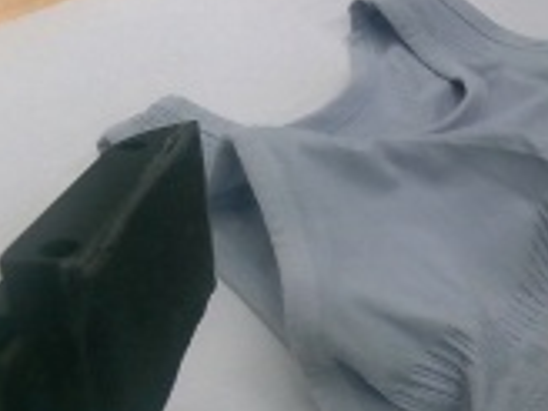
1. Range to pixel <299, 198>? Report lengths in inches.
11.6 inches
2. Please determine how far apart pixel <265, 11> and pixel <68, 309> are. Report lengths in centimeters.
40.4 centimeters
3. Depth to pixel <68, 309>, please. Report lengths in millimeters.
79 millimeters
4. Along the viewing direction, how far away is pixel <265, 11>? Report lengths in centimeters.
46.2 centimeters
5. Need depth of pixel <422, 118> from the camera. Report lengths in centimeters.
38.0 centimeters
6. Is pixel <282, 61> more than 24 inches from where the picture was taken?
no
